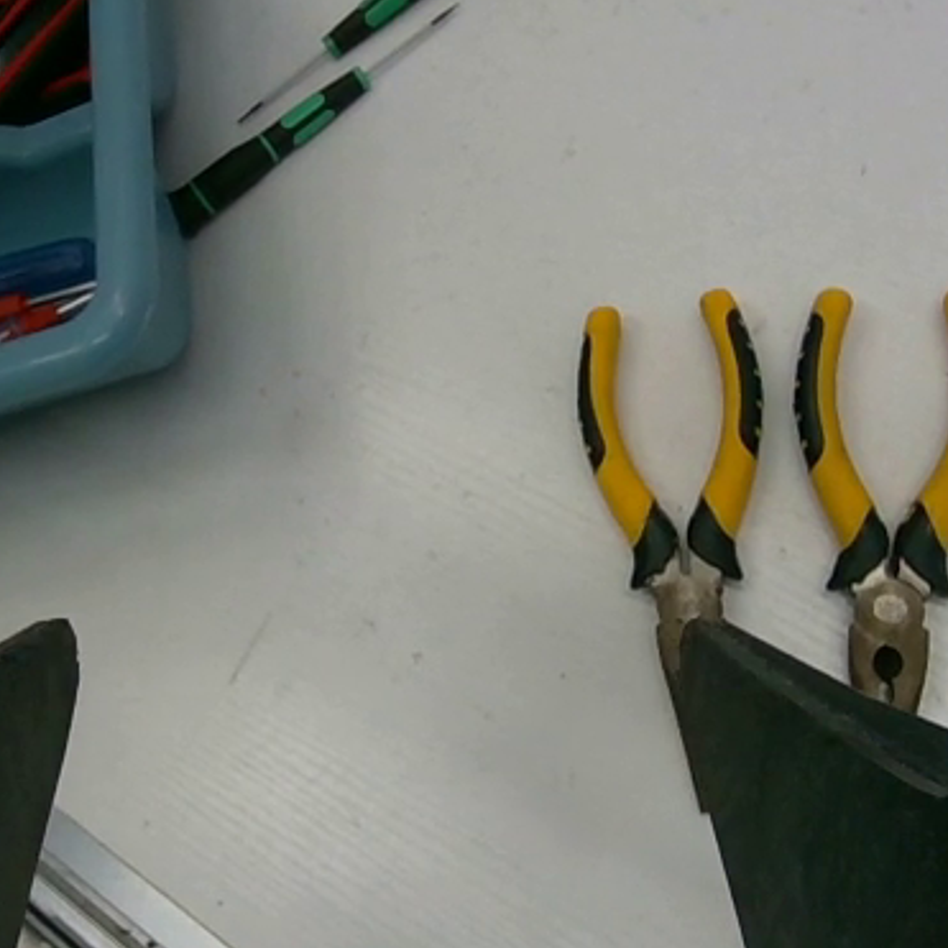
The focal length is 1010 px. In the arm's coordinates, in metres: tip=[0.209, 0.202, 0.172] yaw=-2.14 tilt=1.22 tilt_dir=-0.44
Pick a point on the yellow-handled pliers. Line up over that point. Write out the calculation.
Yellow-handled pliers: at (887, 576)
Spot straight below the gripper: (585, 763)
Error right in the picture ≈ 0.094 m
Error up in the picture ≈ 0.047 m
Picture right, in the arm's axes = (cos(yaw), sin(yaw)) = (cos(-2.14), sin(-2.14)) = (-0.539, -0.842)
Picture up, in the arm's axes = (-sin(yaw), cos(yaw)) = (0.842, -0.539)
Move = error right × picture right + error up × picture up = 0.094 × (-0.539, -0.842) + 0.047 × (0.842, -0.539) = (-0.011, -0.104) m
New position = tip + move = (0.209, 0.202) + (-0.011, -0.104) = (0.198, 0.098) m
Length of the move = √((-0.011)² + (-0.104)²) = 0.105 m
Lined up before the move (within 0.02 m)? 0.105 ≥ 0.02, so no
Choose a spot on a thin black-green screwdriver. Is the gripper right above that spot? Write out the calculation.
Thin black-green screwdriver: at (233, 177)
Spot straight below the gripper: (585, 763)
Error right in the picture ≈ -0.123 m
Error up in the picture ≈ 0.240 m
Picture right, in the arm's axes = (cos(yaw), sin(yaw)) = (cos(-2.14), sin(-2.14)) = (-0.539, -0.842)
Picture up, in the arm's axes = (-sin(yaw), cos(yaw)) = (0.842, -0.539)
Move = error right × picture right + error up × picture up = -0.123 × (-0.539, -0.842) + 0.240 × (0.842, -0.539) = (0.268, -0.026) m
New position = tip + move = (0.209, 0.202) + (0.268, -0.026) = (0.477, 0.176) m
Length of the move = √(0.268² + (-0.026)²) = 0.269 m
Lined up (within 0.02 m)? 0.269 ≥ 0.02, so no
